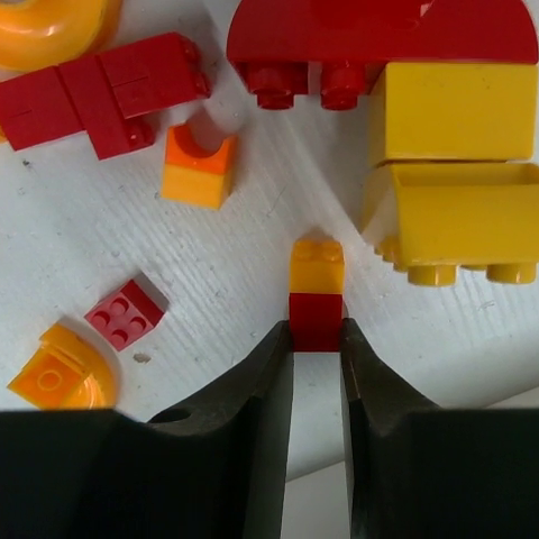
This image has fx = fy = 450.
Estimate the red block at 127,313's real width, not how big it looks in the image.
1.8 cm or so.
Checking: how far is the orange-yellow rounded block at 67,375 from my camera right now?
It's 14.1 cm away.
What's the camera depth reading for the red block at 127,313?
Depth: 13.7 cm.
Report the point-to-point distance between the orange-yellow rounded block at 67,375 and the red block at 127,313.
About 2.9 cm apart.
